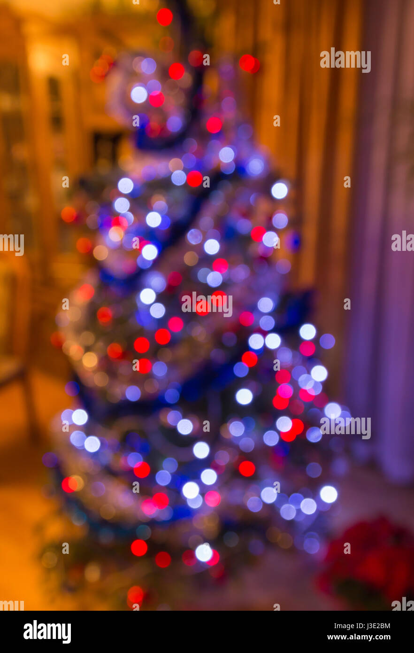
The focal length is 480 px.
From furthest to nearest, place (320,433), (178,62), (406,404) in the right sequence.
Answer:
(406,404)
(320,433)
(178,62)

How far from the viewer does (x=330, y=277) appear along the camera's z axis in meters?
2.24

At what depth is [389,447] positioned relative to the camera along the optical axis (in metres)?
2.23

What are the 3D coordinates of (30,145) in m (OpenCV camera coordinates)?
(-1.05, -1.08, 2.87)

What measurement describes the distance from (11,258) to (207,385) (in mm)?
1368

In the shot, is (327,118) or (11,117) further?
(11,117)

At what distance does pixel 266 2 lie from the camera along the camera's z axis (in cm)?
204

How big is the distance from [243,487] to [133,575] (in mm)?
502

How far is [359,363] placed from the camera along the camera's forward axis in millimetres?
2293

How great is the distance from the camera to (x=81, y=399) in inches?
67.2

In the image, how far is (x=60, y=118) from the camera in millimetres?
2752

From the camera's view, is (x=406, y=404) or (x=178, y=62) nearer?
(x=178, y=62)

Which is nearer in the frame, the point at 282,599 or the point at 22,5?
the point at 282,599

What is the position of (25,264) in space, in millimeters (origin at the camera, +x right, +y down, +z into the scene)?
(-890, -303, 2365)

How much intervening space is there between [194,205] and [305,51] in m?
1.03

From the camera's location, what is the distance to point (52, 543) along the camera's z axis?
1.82 metres

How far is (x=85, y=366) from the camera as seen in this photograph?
166 cm

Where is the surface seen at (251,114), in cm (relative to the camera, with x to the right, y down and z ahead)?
(20, -97, 221)

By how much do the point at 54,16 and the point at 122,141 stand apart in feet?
2.44

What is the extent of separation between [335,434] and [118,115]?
54.4 inches

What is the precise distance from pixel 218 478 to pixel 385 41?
182 centimetres

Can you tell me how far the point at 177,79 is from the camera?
1.49 meters

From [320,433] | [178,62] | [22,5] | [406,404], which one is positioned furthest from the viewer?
[22,5]
